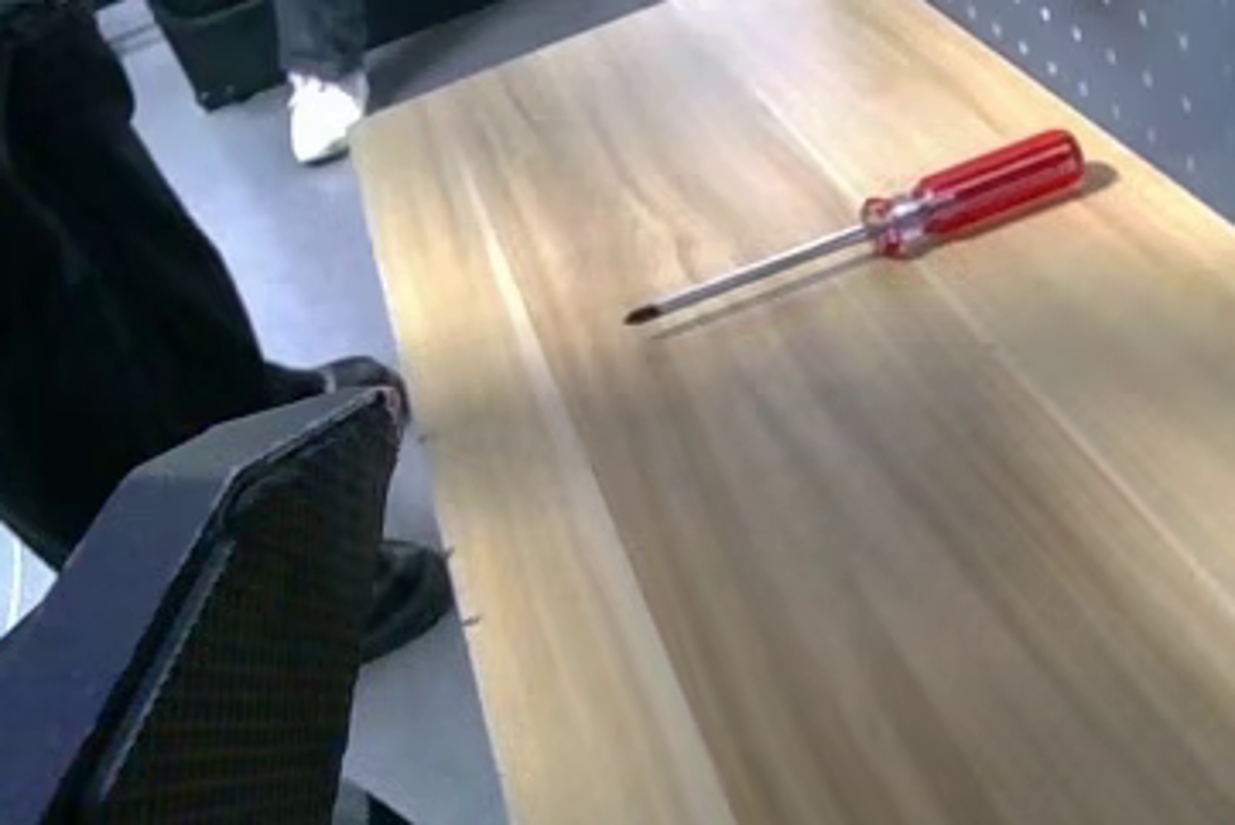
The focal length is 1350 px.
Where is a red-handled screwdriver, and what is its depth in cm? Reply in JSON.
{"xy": [1004, 183], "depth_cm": 50.8}
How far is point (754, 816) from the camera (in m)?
0.333
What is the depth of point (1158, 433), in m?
0.403
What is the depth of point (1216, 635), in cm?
34.2
